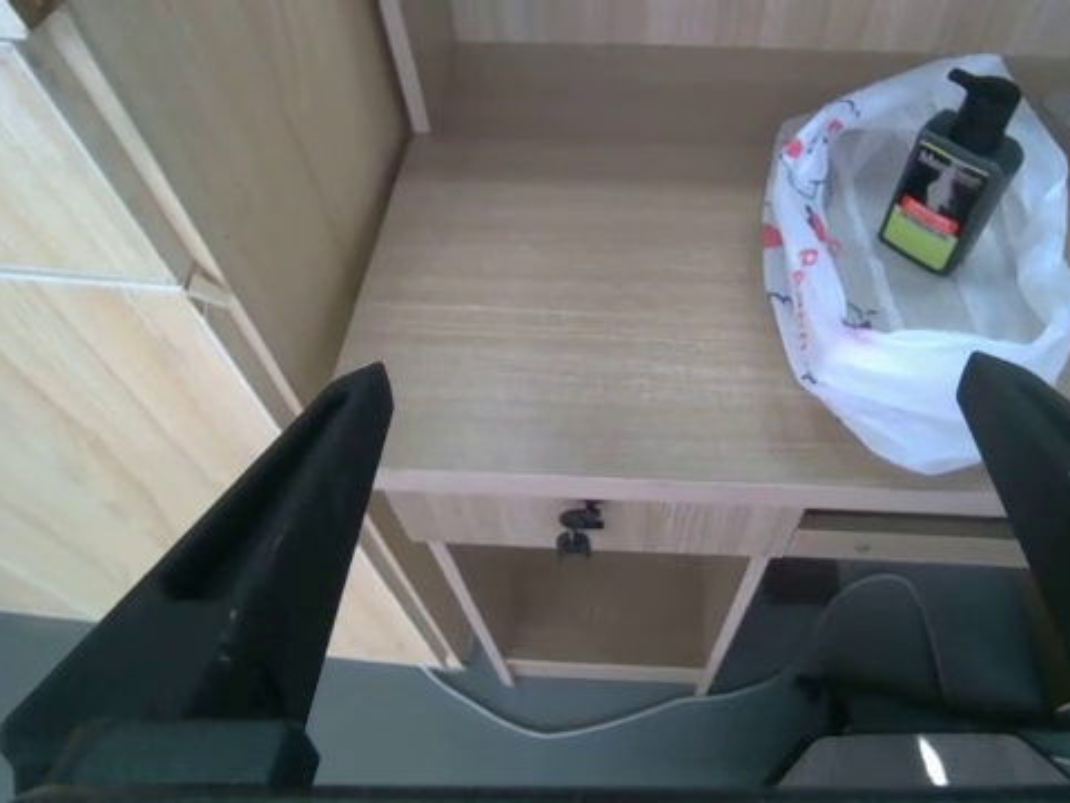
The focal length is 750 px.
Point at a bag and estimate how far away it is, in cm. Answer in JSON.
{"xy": [906, 335], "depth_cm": 38.7}
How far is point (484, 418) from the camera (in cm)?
47.2
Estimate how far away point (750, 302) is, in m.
0.527
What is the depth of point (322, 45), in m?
0.485
